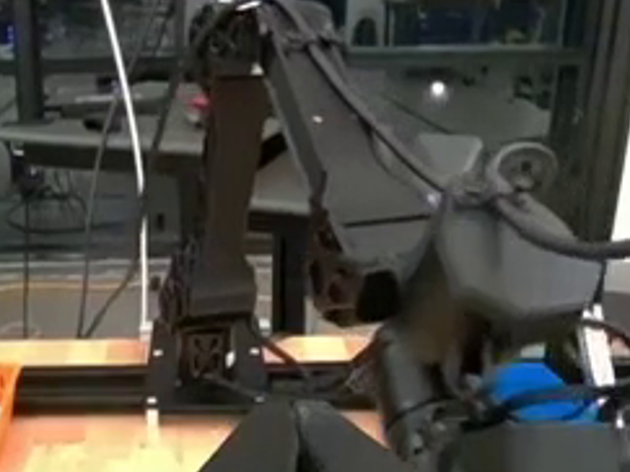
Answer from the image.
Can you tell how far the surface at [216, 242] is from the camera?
0.747 m
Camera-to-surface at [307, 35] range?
0.551 m
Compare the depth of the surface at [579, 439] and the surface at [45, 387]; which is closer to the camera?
the surface at [579, 439]
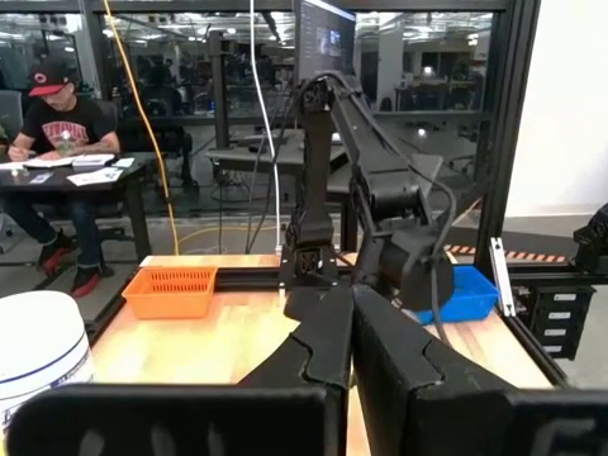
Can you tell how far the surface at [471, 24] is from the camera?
3.171 m
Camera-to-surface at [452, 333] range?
0.691 m
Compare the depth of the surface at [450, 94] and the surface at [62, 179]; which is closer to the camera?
the surface at [62, 179]
